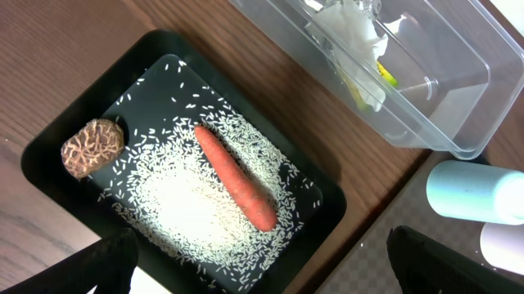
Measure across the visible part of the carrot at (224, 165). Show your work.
Actual size: about 13.6 cm
Endpoints: (195, 126), (272, 228)
Size in the image = sqrt((272 - 195)^2 + (228 - 126)^2) = 128 px
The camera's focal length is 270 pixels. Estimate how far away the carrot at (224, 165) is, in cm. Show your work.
Depth = focal length * actual size / size in the image = 270 * 13.6 / 128 = 28.7 cm
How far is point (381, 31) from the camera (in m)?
0.34
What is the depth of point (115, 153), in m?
0.27
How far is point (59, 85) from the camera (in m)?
0.27
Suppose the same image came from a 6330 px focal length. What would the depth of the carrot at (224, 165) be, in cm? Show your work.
Depth = focal length * actual size / size in the image = 6330 * 13.6 / 128 = 672.6 cm
